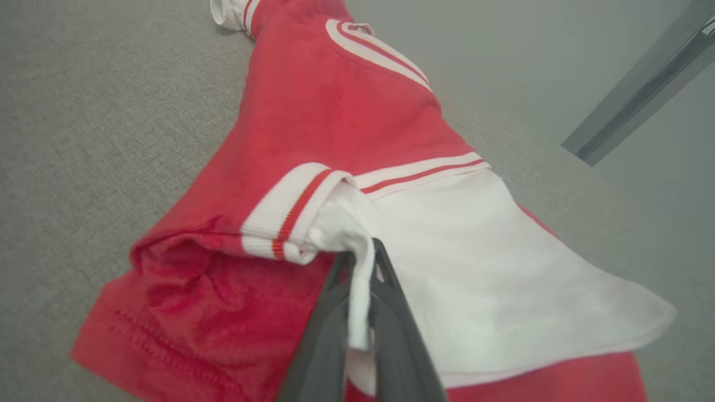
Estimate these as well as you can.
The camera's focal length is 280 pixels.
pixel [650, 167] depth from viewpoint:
43.5 cm.
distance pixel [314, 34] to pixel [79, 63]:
15.4 cm.
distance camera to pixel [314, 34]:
17.8 cm.
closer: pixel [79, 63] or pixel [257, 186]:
Pixel [257, 186].
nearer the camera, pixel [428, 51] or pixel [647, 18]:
Pixel [647, 18].
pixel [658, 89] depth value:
38.1 cm.
